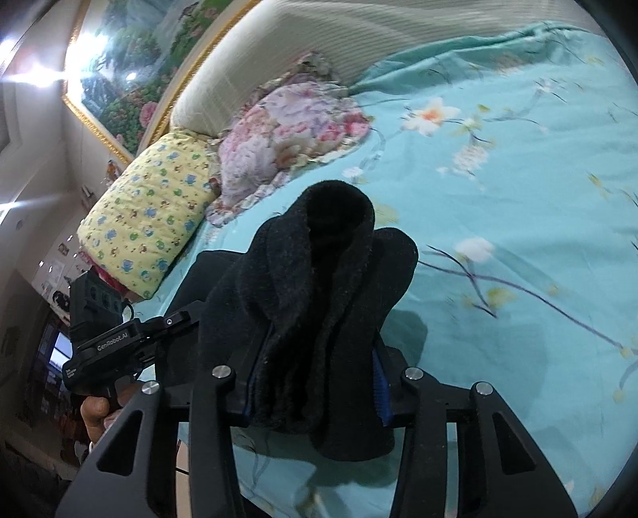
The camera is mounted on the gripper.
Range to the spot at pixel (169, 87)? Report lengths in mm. Roughly 712 mm.
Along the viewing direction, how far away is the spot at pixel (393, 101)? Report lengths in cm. Roughly 40.1 cm from the viewpoint.
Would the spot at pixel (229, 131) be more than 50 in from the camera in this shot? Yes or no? No
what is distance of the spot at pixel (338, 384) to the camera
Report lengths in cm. 9.2 cm, roughly.
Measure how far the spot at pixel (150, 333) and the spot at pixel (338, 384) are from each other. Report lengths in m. I'd say 0.171 m.
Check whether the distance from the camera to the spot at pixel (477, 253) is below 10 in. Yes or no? Yes
